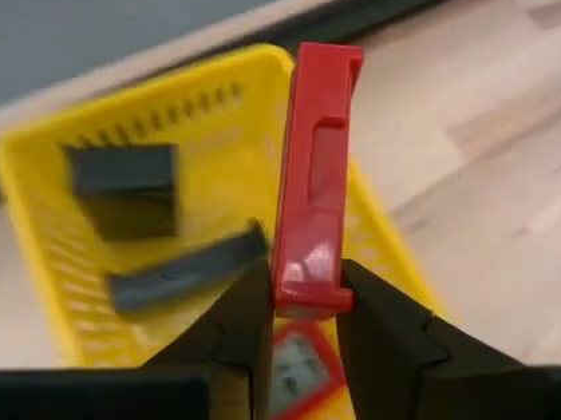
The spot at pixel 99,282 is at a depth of 162 millimetres.
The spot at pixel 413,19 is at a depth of 275 millimetres.
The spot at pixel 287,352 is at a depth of 177 millimetres.
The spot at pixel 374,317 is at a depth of 75 millimetres.
